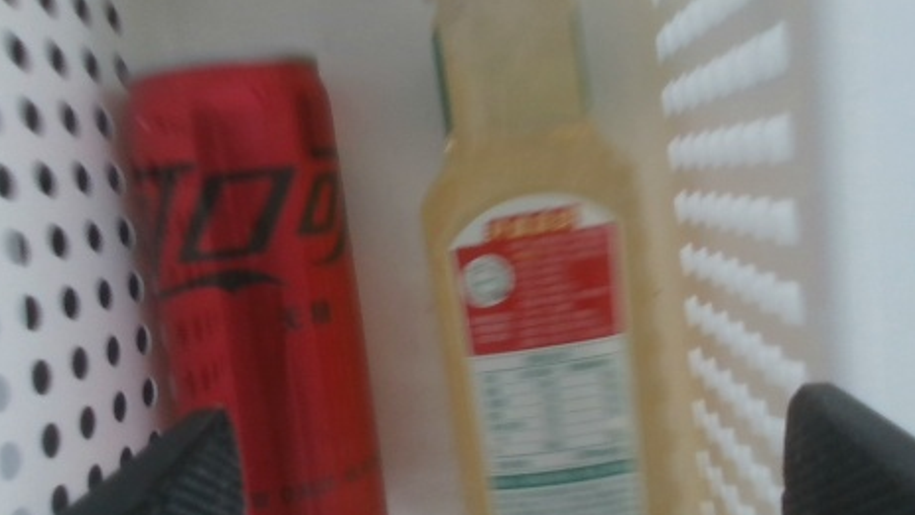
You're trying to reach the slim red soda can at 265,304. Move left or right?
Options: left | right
left
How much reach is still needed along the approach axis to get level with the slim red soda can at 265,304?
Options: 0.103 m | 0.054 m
0.103 m
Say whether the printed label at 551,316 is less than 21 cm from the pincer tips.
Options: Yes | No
Yes
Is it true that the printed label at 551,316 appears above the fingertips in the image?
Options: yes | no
yes
